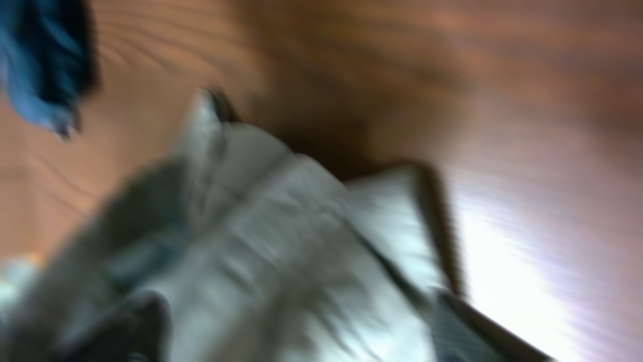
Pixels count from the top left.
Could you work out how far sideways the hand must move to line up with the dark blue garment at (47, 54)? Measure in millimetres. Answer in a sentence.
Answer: The horizontal offset in the image from the tool tip to the dark blue garment at (47, 54) is 277 millimetres left.
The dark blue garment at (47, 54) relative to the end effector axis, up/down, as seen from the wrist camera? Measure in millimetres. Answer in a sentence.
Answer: Viewed through the wrist-mounted camera, the dark blue garment at (47, 54) is displaced vertically from the gripper's boresight by 51 millimetres up.
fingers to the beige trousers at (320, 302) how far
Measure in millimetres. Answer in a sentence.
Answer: The distance separating the beige trousers at (320, 302) from the fingertips is 110 millimetres.
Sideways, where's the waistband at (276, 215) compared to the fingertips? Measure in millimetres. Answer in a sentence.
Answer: The lateral offset of the waistband at (276, 215) from the gripper fingertips is 9 millimetres left.
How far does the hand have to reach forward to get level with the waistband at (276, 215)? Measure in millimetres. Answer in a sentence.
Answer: Looking down the gripper's axis, the fingertips are behind the waistband at (276, 215) by 75 millimetres.
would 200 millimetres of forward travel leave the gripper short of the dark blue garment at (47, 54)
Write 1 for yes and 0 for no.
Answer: 1
